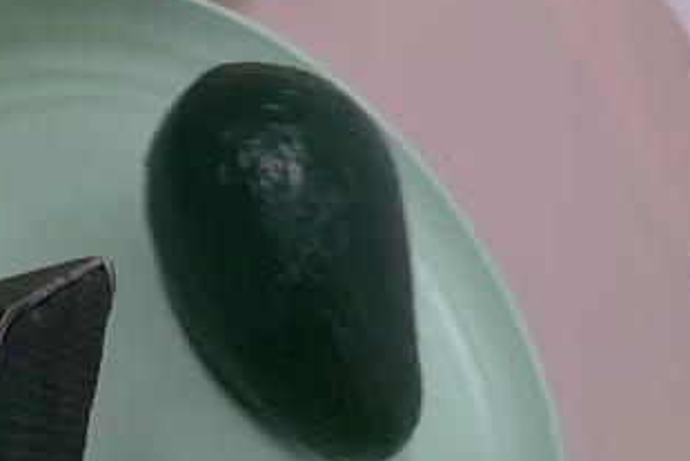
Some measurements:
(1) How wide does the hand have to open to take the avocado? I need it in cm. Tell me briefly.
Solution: The real-world width of the avocado is close to 5.1 centimetres.
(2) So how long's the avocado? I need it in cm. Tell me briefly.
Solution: Judging from the image, the avocado is about 8.2 centimetres long.
